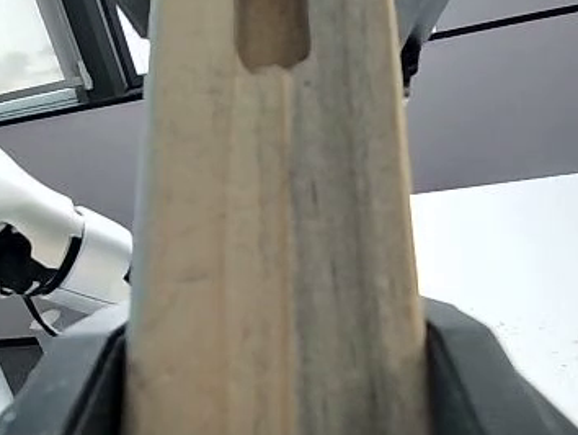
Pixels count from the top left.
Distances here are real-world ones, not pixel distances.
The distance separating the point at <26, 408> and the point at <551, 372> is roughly forty-eight centimetres.
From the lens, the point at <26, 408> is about six centimetres away.
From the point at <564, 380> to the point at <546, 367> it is two centimetres.
